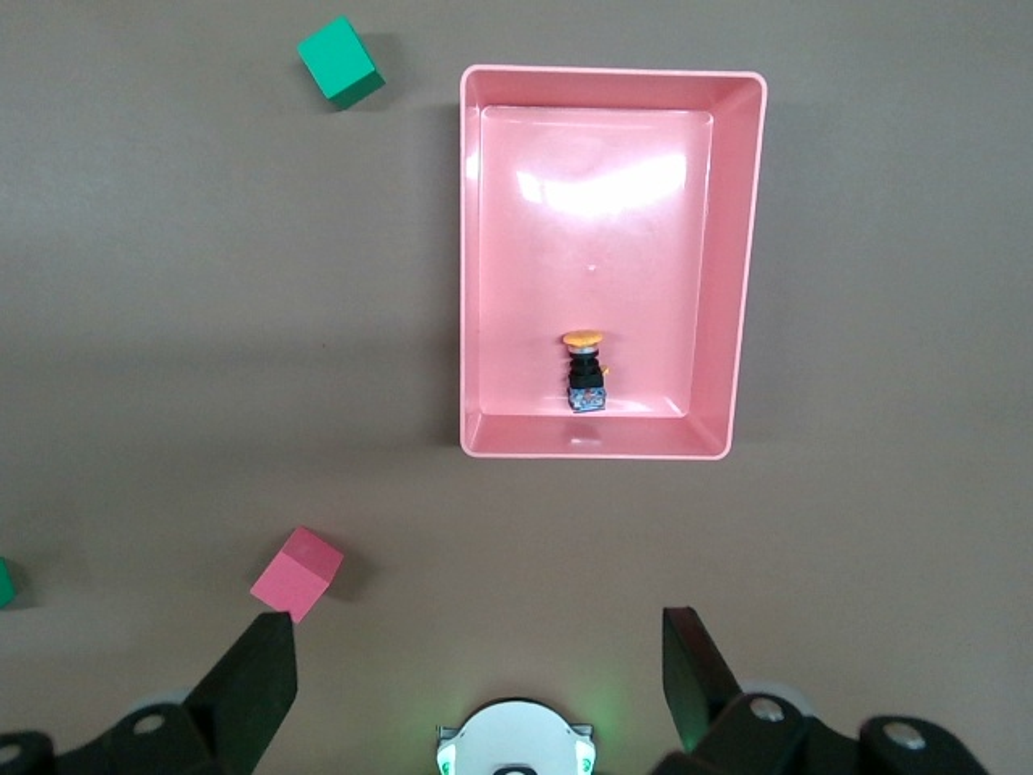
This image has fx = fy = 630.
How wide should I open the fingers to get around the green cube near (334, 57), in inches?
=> 1.9 in
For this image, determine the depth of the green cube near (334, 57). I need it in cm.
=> 52.2 cm
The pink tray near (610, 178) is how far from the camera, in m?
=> 0.596 m
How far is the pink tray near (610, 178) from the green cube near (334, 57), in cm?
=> 26.5 cm
